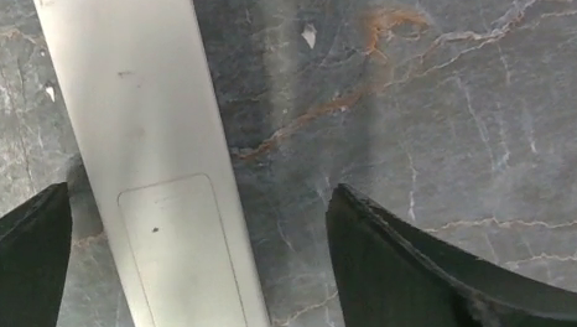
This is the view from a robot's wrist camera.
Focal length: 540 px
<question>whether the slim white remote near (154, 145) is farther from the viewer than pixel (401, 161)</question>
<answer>No</answer>
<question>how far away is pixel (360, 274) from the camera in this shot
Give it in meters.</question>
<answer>0.123 m</answer>
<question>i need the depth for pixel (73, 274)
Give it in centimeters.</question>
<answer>15.6 cm</answer>
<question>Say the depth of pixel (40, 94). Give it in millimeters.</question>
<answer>138 mm</answer>
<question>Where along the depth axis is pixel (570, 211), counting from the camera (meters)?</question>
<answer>0.177 m</answer>
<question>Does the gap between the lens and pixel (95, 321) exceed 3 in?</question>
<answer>Yes</answer>
